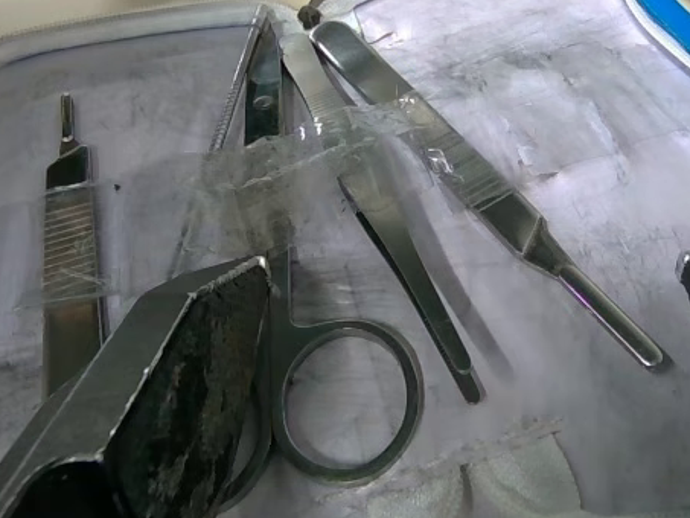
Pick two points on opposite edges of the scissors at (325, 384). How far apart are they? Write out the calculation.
Physical size ~ 2.7 cm
Edges: (256, 371), (422, 403)
Apparent size = sqrt((422 - 256)**2 + (403 - 371)**2) = 169 px
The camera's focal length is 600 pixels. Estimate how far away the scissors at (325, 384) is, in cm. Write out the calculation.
Distance = focal length * physical size / apparent size = 600 * 2.7 / 169 = 9.6 cm
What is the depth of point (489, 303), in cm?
10.1
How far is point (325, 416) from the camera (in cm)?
9.1
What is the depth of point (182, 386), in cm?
6.8
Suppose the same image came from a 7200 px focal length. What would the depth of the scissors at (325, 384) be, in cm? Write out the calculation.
Distance = focal length * physical size / apparent size = 7200 * 2.7 / 169 = 115.0 cm
